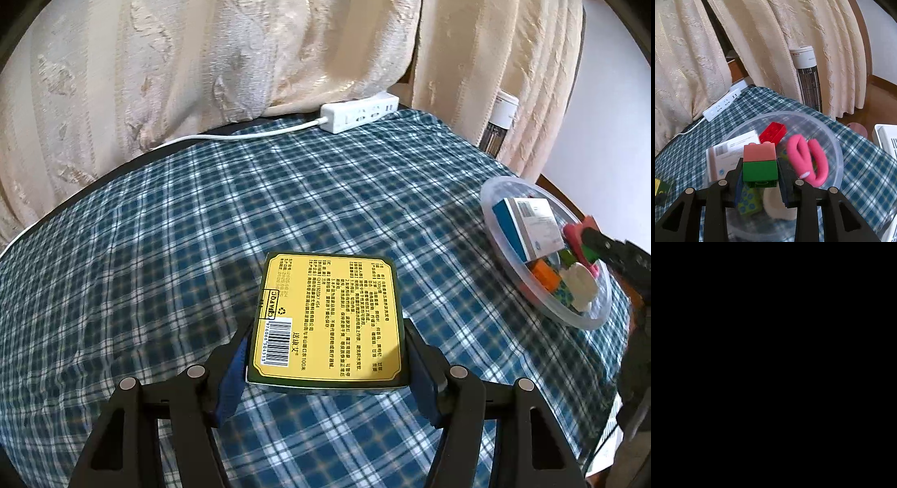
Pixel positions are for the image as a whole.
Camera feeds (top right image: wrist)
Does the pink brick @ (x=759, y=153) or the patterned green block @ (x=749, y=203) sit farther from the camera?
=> The patterned green block is the farther one.
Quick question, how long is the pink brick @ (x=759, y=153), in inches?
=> 1.2in.
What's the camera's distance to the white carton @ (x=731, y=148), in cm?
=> The depth is 18.2cm.
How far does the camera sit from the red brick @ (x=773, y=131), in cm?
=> Depth: 21.4cm.
